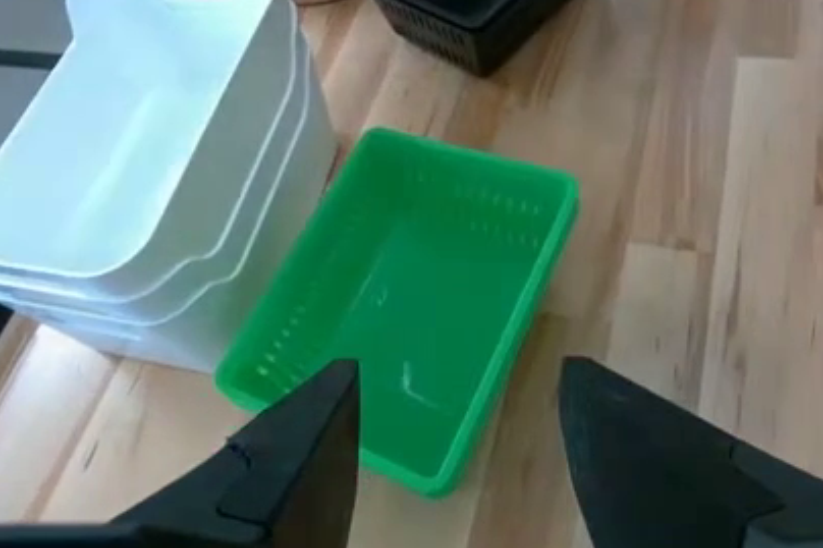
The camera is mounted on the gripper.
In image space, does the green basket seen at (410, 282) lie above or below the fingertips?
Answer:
above
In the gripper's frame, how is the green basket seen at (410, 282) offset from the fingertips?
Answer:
left by 10 millimeters, down by 75 millimeters, forward by 254 millimeters
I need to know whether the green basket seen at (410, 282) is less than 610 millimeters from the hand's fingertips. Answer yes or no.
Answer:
yes
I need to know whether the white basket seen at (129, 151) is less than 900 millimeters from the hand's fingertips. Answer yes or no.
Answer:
yes
